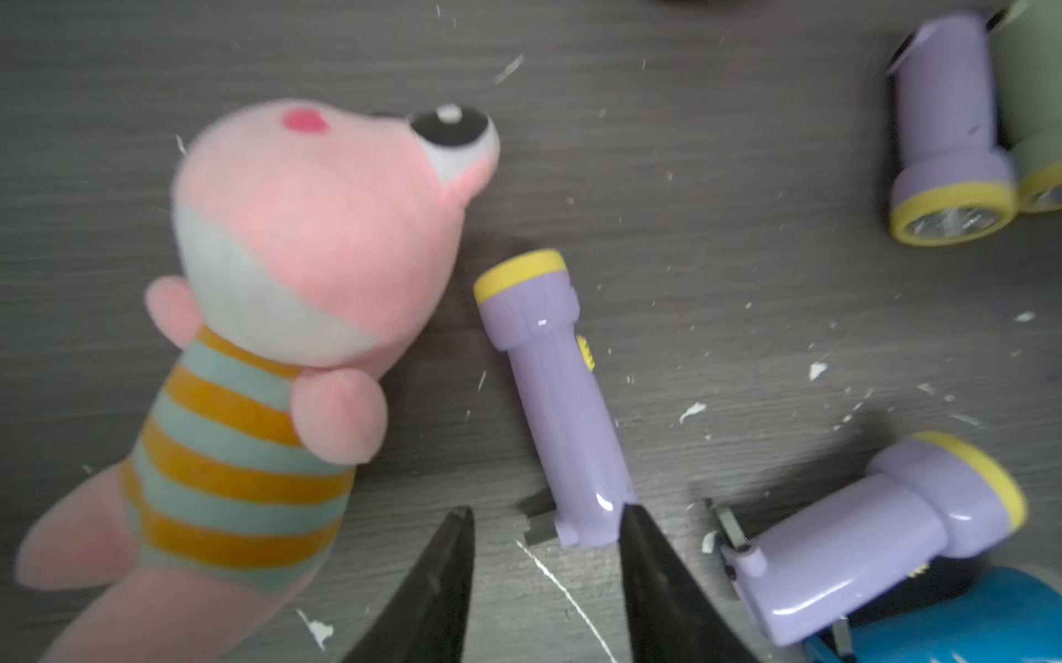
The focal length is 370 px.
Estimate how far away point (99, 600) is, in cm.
10.6
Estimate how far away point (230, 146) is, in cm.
11.1
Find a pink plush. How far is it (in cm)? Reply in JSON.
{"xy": [321, 241], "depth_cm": 11.2}
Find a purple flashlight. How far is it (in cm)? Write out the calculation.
Position in the image: (551, 391)
Edge pixels: (524, 414), (599, 387)
Apparent size = √((599 - 524)² + (414 - 387)²) = 80 px
Physical size ≈ 3.4 cm
Depth = focal length × physical size / apparent size = 370 × 3.4 / 80 = 15.7 cm
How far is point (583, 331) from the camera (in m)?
0.198
